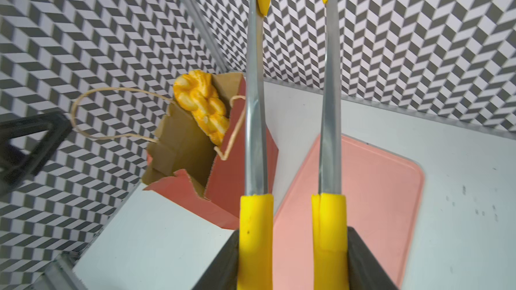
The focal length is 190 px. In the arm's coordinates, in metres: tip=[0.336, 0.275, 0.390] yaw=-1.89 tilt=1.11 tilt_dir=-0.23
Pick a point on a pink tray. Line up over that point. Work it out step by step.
Pink tray: pixel (381, 178)
Spot straight below the gripper: (287, 235)
Error right in the image ≈ 0.177 m
Error up in the image ≈ 0.166 m
Image right, in the arm's axes = (cos(yaw), sin(yaw)) = (cos(-1.89), sin(-1.89)) = (-0.314, -0.949)
Image up, in the arm's axes = (-sin(yaw), cos(yaw)) = (0.949, -0.314)
Move = error right · image right + error up · image up = 0.177 · (-0.314, -0.949) + 0.166 · (0.949, -0.314) = (0.102, -0.220) m
Goal = tip + move = (0.336, 0.275) + (0.102, -0.220) = (0.438, 0.055) m
Length of the move = √(0.102² + (-0.220)²) = 0.242 m
Lined up to begin with (within 0.02 m)? 0.242 ≥ 0.02, so no
